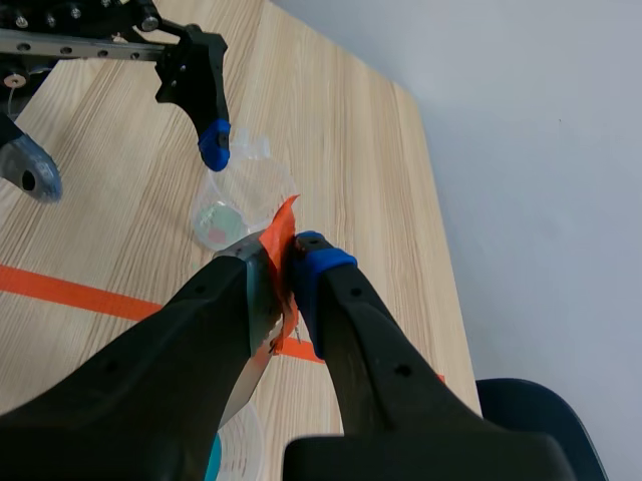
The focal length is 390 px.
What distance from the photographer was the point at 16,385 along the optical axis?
0.272 meters

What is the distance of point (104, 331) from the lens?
12.59 inches

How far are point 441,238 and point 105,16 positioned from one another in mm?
573

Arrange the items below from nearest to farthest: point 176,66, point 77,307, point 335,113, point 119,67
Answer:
point 176,66 → point 77,307 → point 119,67 → point 335,113

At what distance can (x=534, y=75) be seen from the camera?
2.524 ft

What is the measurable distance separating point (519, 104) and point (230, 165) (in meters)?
0.638

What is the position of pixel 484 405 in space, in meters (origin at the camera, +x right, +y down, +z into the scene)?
(0.221, 0.236, 0.549)

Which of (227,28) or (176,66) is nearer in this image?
(176,66)

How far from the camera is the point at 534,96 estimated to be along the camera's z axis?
2.580ft

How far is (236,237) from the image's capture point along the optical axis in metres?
0.433

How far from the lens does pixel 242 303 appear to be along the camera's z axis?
3.83 inches

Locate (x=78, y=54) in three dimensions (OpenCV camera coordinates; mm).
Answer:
(-142, -105, 221)

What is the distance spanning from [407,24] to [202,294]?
90.2cm

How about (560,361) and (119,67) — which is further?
(560,361)

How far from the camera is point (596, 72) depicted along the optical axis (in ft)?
2.350

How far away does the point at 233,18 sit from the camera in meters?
0.656

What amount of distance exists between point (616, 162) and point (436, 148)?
0.361 metres

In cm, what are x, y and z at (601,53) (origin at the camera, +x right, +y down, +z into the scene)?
(49.6, -33.4, 69.9)

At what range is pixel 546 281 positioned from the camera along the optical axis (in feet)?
3.122

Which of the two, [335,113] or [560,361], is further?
[560,361]

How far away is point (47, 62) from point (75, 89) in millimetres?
229

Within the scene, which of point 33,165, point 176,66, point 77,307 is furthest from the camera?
point 77,307

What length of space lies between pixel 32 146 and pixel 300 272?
0.470ft
